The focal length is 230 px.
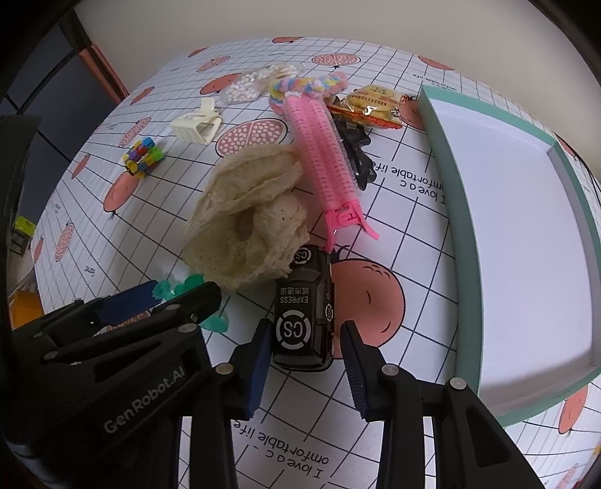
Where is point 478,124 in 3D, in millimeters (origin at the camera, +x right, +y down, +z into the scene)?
(198, -160, 169)

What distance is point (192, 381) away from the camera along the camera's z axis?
6.2 cm

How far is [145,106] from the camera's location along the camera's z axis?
11.36 inches

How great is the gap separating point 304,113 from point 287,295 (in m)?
0.107

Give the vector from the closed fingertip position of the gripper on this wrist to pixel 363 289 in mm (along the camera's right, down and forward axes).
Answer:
(36, -22, 10)

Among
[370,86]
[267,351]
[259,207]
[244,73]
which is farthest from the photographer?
[244,73]

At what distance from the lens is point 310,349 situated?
10.0 cm

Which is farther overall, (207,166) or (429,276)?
(207,166)

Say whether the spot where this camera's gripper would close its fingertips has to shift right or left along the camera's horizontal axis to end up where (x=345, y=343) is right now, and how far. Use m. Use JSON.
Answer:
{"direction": "right", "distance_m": 0.018}

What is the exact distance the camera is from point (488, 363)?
0.109 meters

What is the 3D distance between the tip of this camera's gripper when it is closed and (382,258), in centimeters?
6.5

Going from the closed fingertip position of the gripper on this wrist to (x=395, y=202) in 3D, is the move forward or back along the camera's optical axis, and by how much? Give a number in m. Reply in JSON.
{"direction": "forward", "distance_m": 0.025}

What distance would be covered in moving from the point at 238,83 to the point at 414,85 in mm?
217

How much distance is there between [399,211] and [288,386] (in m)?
0.138

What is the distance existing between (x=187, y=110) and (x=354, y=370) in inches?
13.96

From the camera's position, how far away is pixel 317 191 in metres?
0.127

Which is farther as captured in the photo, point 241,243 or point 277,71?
point 277,71

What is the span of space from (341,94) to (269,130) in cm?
9.7

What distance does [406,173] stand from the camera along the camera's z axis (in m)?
0.161

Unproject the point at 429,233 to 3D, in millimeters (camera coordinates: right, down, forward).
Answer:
(88, -22, 144)

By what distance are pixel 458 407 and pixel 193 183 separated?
0.235 metres

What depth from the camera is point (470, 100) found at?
0.500 feet

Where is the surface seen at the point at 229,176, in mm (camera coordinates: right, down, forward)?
(-44, -53, 125)

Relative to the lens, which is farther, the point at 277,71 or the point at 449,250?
the point at 277,71

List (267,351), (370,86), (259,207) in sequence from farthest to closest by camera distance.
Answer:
(370,86) > (259,207) > (267,351)

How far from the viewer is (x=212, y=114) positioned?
18.8 cm

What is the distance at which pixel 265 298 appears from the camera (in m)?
0.145
